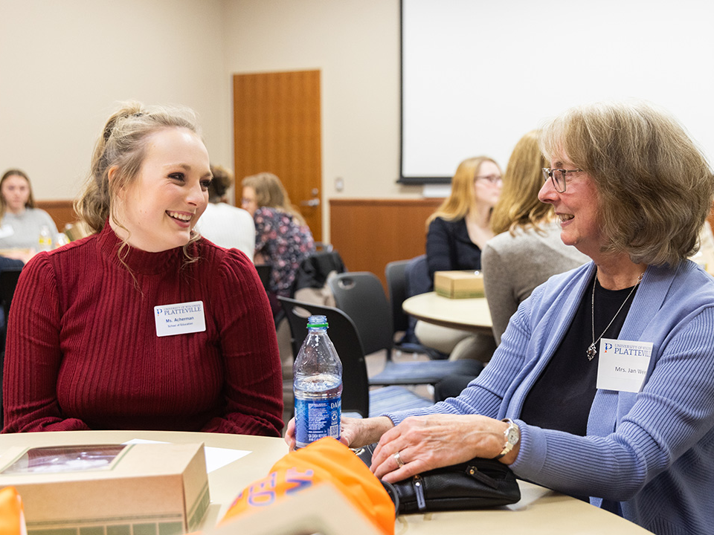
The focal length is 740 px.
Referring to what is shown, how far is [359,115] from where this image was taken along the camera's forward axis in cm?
797

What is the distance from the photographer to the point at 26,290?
1.72 meters

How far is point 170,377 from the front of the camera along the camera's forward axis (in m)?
1.69

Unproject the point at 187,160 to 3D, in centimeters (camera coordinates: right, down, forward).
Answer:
(-40, -25, 177)

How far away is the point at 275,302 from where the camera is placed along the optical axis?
4.95 m

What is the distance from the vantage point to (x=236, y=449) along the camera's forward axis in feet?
4.64

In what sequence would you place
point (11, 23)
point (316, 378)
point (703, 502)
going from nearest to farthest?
point (703, 502) < point (316, 378) < point (11, 23)

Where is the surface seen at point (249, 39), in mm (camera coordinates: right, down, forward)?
(-1224, -2600, 8475)

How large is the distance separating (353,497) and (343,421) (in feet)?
1.83

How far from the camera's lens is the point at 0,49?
603 centimetres

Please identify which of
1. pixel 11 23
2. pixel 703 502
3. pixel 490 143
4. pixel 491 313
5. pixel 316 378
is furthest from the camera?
pixel 490 143

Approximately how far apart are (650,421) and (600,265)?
1.33 ft

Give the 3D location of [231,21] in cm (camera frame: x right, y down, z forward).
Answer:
(-144, -283, 858)

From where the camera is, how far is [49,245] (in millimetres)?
4716

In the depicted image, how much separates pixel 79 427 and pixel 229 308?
42cm

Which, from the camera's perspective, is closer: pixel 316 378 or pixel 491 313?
pixel 316 378

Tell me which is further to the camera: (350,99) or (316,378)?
(350,99)

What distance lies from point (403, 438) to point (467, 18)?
6807mm

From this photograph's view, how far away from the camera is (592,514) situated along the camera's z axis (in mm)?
1110

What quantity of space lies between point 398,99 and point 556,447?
6.87 metres

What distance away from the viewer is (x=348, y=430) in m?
1.35

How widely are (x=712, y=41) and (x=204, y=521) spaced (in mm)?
6712

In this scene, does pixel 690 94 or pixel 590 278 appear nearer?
pixel 590 278
